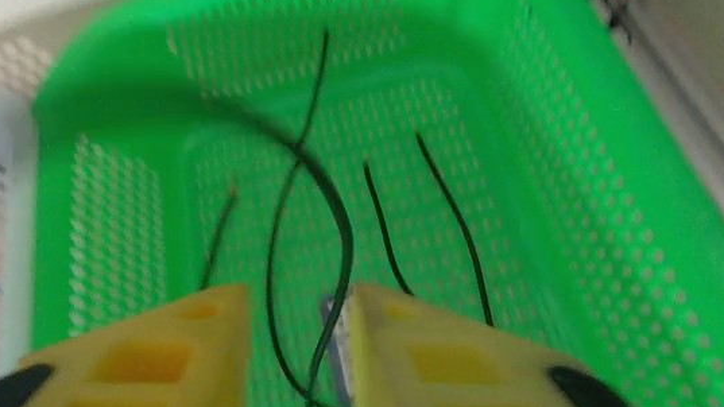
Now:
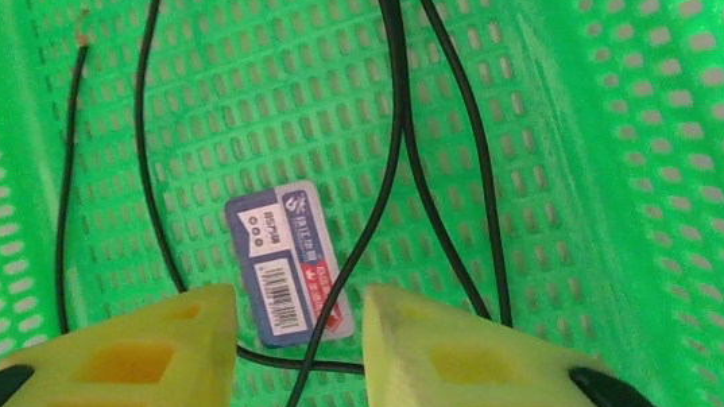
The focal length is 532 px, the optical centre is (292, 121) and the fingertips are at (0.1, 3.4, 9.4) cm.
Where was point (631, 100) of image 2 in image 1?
[575, 246]
